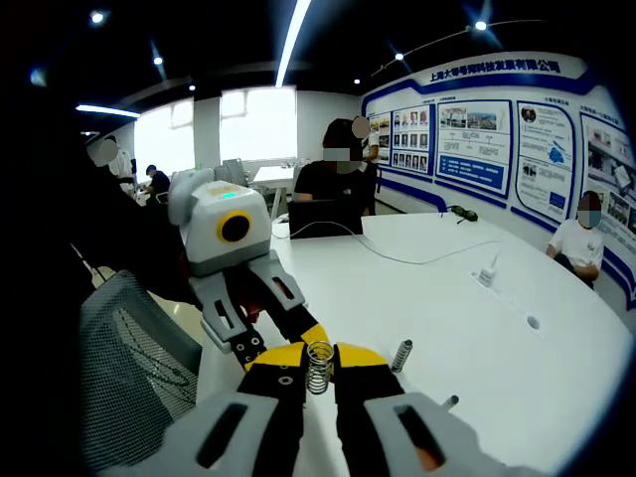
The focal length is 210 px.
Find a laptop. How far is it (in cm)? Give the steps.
Location: (343, 213)
Edge pixels: (290, 220), (359, 215)
Size in the image = sqrt((359 - 290)^2 + (220 - 215)^2) = 69 px
Real size: about 20.9 cm
Depth = focal length * real size / size in the image = 210 * 20.9 / 69 = 63.6 cm
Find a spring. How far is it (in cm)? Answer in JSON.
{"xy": [321, 352], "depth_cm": 11.5}
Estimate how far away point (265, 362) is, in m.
0.078
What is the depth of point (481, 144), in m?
1.606
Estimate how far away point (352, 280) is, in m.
0.425
